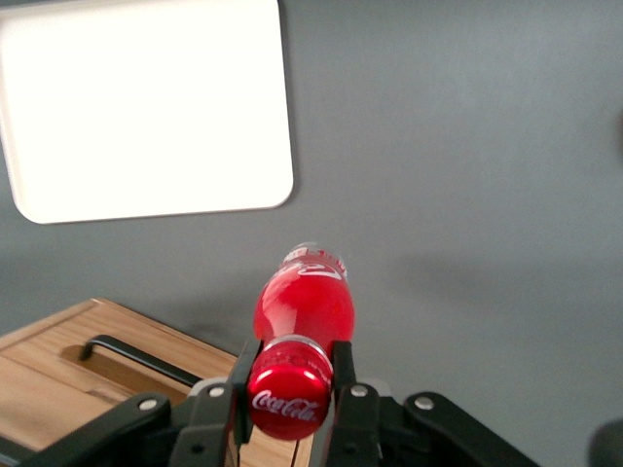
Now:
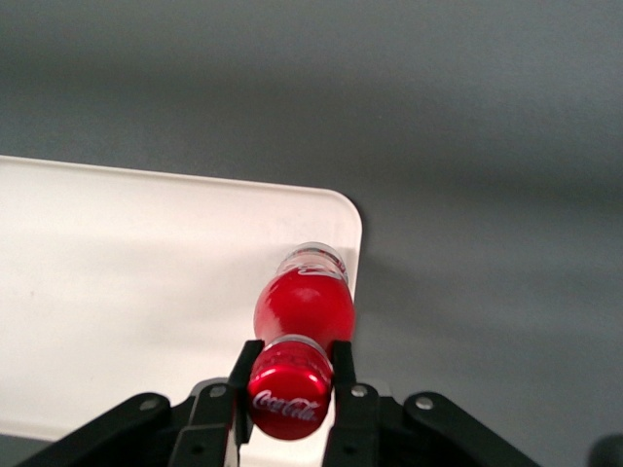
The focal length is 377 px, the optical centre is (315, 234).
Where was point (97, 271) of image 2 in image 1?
[92, 85]
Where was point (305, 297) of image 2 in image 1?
moved
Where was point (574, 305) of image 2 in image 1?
[439, 33]
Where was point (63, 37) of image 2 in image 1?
out of view
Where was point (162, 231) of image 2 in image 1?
[131, 42]
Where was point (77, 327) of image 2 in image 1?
[87, 131]
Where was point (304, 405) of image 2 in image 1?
moved
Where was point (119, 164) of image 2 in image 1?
out of view
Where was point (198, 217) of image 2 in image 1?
[154, 26]
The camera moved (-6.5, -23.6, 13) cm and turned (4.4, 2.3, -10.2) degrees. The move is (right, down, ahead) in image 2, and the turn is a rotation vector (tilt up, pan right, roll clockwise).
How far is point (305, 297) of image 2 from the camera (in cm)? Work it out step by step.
Match in image 1: it moved, so can't triangulate
Depth ~ 17.3 cm
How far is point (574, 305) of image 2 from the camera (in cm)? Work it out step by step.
Match in image 1: (439, 33)
Lens distortion: small
Corrected for the turn = (439, 33) rotated by (-4.4, -2.3, 10.2) degrees = (448, 93)
Disparity in y = 93 - 305 = -212 px
Pixels from centre = 93 - 234 = -141 px
Depth = (focal length * move down - pixels from centre * move ahead) / disparity = (377 * (-23.6) - (-141) * 13) / (-212) = (-8897.2 - (-1833)) / (-212) = -7064.2 / (-212) = 33.3 cm
